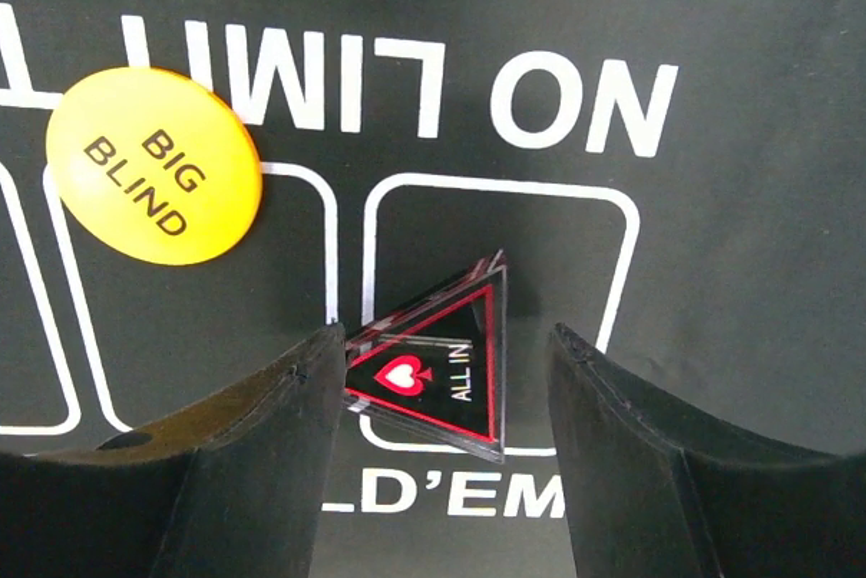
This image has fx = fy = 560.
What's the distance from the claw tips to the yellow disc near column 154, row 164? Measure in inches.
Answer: Straight-line range from the fingertips to the yellow disc near column 154, row 164: 3.3 inches.
